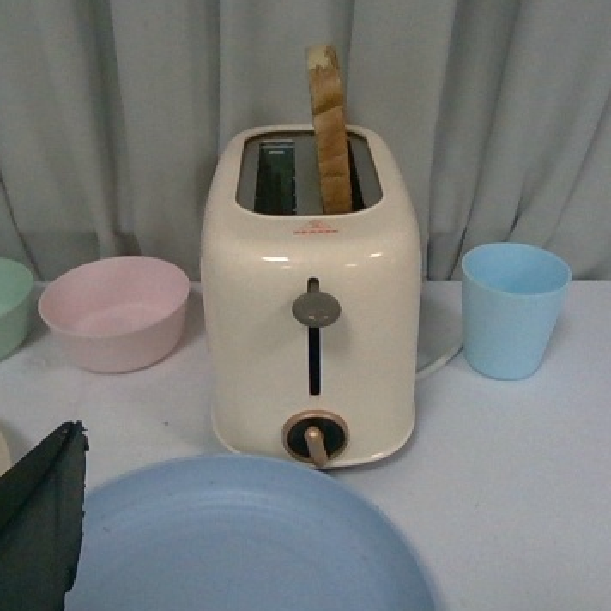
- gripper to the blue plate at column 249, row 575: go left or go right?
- I'm going with left.
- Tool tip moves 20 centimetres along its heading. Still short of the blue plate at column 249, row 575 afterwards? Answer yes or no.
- no
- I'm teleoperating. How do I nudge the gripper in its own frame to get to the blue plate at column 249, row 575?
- It's 2.6 centimetres left, 25.4 centimetres down and 15.9 centimetres forward in the gripper's frame.
